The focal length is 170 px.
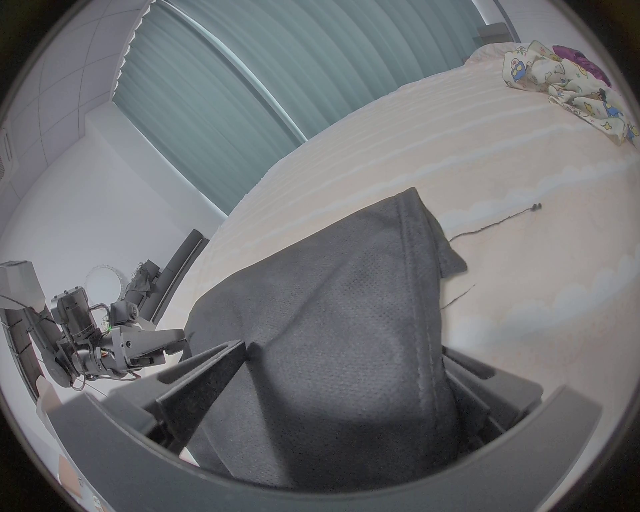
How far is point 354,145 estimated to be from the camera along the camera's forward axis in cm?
31.9

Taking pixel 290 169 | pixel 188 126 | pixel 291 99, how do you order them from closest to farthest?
1. pixel 290 169
2. pixel 291 99
3. pixel 188 126

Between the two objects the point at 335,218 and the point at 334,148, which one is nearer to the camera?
the point at 335,218

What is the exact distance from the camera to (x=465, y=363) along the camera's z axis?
2.40 inches

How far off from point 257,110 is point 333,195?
1542mm

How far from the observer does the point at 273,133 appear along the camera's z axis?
4.195ft

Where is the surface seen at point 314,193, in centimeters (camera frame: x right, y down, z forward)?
(-0.8, -10.2, 26.9)

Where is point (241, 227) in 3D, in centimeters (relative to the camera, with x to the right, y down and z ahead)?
(-21.7, -8.2, 45.3)

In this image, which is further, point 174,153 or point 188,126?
point 174,153

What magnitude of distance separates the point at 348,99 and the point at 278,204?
1.24 m

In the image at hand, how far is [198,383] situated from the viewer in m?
0.06

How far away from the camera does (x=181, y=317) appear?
0.34 meters

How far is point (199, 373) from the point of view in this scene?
65 millimetres

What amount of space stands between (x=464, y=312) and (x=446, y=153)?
0.16m

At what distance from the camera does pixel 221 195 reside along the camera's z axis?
1.93m

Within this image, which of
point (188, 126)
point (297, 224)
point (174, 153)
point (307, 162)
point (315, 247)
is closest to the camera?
point (315, 247)

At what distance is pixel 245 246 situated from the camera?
318 millimetres

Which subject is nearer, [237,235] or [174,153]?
[237,235]

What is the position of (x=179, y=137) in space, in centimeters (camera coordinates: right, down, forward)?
(-153.9, -131.0, 131.9)

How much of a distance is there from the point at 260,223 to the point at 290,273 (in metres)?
0.23

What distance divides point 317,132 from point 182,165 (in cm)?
171.7

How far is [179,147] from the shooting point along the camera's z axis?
55.72 inches

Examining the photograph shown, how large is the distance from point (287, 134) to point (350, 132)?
1140mm
